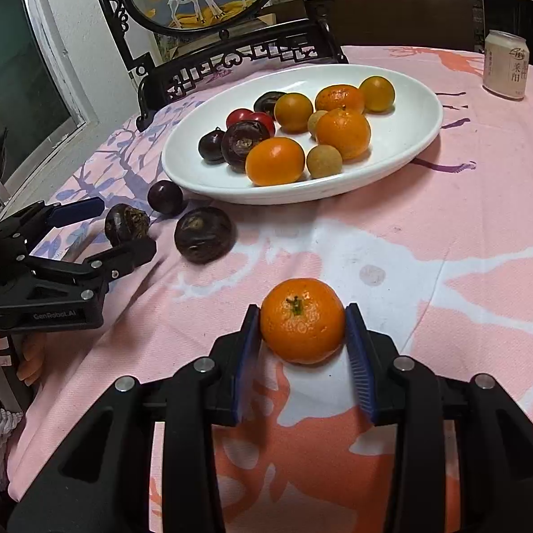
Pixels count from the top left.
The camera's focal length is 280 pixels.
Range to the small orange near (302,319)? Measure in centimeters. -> Approximately 11 centimeters
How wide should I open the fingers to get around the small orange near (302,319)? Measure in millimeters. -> Approximately 35 millimeters
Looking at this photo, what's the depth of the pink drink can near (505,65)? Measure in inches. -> Approximately 9 inches
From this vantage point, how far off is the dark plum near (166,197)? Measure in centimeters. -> Approximately 20 centimeters
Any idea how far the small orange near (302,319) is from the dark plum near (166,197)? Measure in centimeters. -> Approximately 16 centimeters
